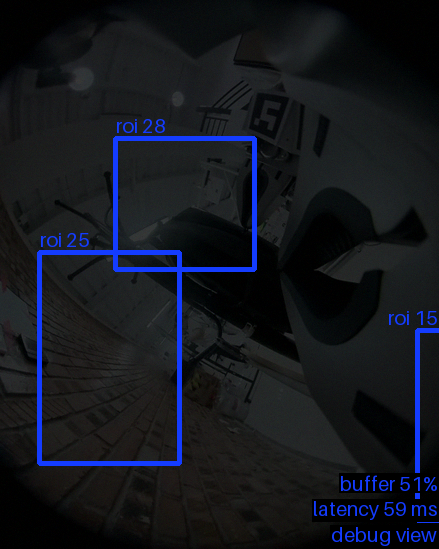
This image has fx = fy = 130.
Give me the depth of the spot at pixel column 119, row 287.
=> The spot at pixel column 119, row 287 sits about 206 cm away.
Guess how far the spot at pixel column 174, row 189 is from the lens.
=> Estimated at 202 cm.
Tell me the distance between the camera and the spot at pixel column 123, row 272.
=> Roughly 202 cm.
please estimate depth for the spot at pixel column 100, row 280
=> 162 cm from the camera.
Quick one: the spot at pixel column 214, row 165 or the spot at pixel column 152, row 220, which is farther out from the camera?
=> Looks like the spot at pixel column 152, row 220.
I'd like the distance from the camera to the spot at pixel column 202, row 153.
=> 197 cm from the camera.
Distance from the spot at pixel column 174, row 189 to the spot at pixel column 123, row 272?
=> It comes to 175 cm.
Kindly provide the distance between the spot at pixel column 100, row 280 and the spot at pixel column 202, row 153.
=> Straight line: 289 cm.
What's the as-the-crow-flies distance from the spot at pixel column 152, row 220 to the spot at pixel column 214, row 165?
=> approx 141 cm
